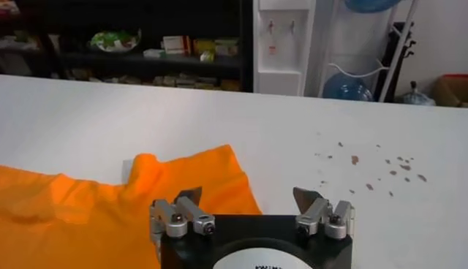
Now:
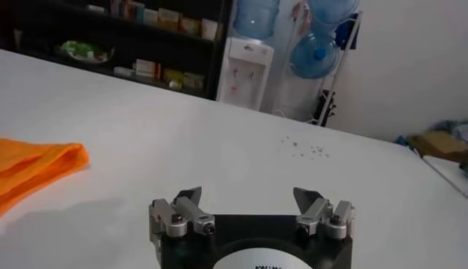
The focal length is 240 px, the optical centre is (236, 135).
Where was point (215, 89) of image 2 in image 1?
[252, 52]
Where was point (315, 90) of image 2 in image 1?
[382, 26]
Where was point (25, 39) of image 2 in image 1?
[62, 42]
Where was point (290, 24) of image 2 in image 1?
out of view
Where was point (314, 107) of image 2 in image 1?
[381, 51]
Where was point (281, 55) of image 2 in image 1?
out of view
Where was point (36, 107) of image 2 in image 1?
out of view
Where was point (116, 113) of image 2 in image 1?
[72, 151]
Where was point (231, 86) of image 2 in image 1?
[269, 46]
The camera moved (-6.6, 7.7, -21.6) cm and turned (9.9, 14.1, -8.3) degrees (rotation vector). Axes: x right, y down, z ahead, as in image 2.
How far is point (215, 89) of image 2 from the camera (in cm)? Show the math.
Match in image 1: (252, 52)
Lens distortion: small
Without the rotation = (252, 52) rotated by (-9.9, -14.1, 8.3) degrees = (202, 95)
Parallax in x = 202 - 215 = -13 px
Pixels from centre = 202 - 236 = -34 px
Depth = (focal length · move right - pixels from centre · move ahead) / parallax = (240 · (-6.6) - (-34) · (-21.6)) / (-13) = (-1584 - 734.4) / (-13) = -2318.4 / (-13) = 178.3 cm
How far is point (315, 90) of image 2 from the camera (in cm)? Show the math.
Match in image 1: (382, 26)
Lens distortion: small
Without the rotation = (382, 26) rotated by (-9.9, -14.1, 8.3) degrees = (314, 96)
Parallax in y = 96 - 90 = 6 px, too small to triangulate
Estimated depth ≈ 191.5 cm
